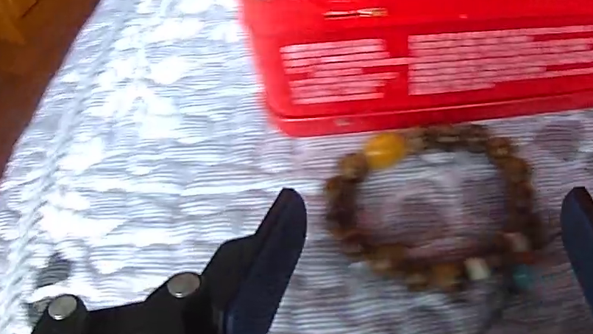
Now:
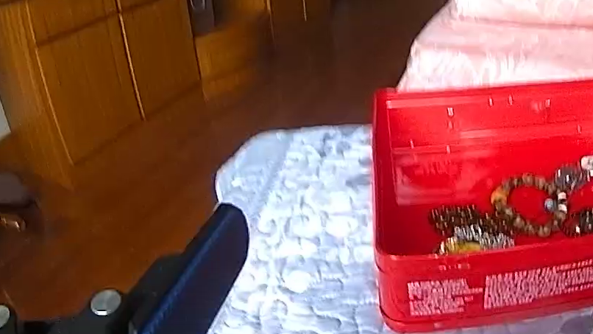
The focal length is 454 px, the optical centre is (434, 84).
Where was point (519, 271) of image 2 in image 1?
[468, 31]
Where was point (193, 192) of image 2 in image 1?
hidden
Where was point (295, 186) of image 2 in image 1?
out of view
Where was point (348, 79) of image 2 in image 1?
out of view
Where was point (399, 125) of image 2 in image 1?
out of view
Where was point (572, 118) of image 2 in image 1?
out of view
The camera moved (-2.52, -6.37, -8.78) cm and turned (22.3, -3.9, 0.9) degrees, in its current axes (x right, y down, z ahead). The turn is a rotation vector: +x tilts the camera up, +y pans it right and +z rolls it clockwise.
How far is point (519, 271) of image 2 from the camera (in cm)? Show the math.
Same point in image 1: (468, 31)
Lens distortion: too large to triangulate
Depth by eye ≈ 23.3 cm
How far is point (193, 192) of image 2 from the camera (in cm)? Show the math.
Same point in image 1: hidden, so can't triangulate
Depth by eye ≈ 120.7 cm
